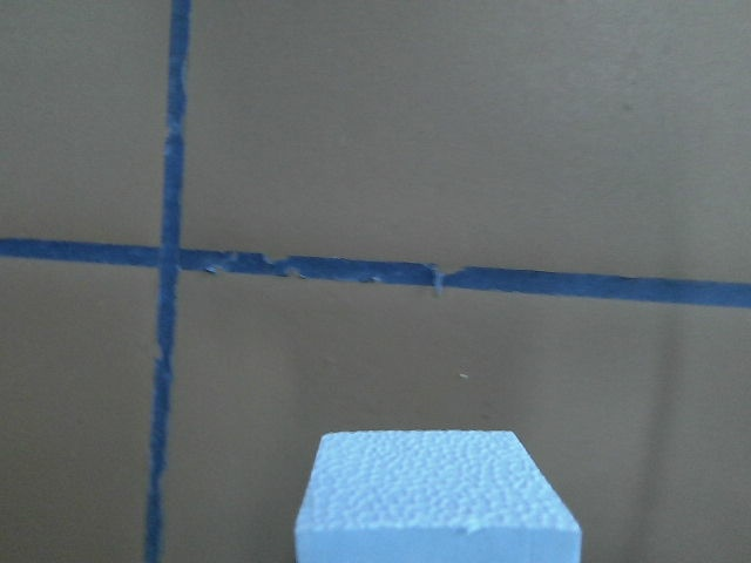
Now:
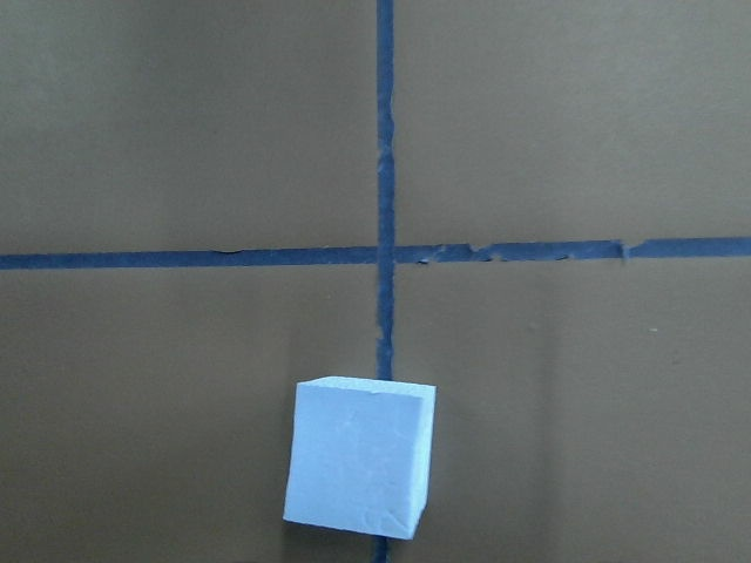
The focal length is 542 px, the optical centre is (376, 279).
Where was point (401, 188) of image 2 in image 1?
[191, 178]
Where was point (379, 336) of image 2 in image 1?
[157, 355]
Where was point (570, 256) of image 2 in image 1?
[377, 279]
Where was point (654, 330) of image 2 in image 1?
[461, 374]
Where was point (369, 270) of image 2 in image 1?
[149, 275]
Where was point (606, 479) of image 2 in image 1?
hidden
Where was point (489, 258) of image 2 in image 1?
[285, 273]
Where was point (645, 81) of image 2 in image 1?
[486, 66]
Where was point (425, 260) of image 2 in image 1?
[213, 269]
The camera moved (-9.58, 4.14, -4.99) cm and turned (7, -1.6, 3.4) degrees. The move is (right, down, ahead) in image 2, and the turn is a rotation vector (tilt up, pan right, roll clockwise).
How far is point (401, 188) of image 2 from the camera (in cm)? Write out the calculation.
Same point in image 1: (191, 178)
Lens distortion: small
Without the rotation = (191, 178) rotated by (-7, 1.6, -3.4) degrees = (207, 256)
Disparity in x = 207 − 401 = -194 px
Pixels from centre = 207 − 376 = -169 px
Depth = (focal length × move right − pixels from centre × move ahead) ÷ disparity = (542 × (-9.58) − (-169) × (-4.99)) ÷ (-194) = (-5192.36 − 843.31) ÷ (-194) = -6035.67 ÷ (-194) = 31.1 cm
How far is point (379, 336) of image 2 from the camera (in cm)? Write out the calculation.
Same point in image 1: (157, 355)
Lens distortion: small
Without the rotation = (157, 355) rotated by (-7, 1.6, -3.4) degrees = (176, 436)
Disparity in x = 176 − 379 = -203 px
Pixels from centre = 176 − 376 = -200 px
Depth = (focal length × move right − pixels from centre × move ahead) ÷ disparity = (542 × (-9.58) − (-200) × (-4.99)) ÷ (-203) = (-5192.36 − 998) ÷ (-203) = -6190.36 ÷ (-203) = 30.5 cm
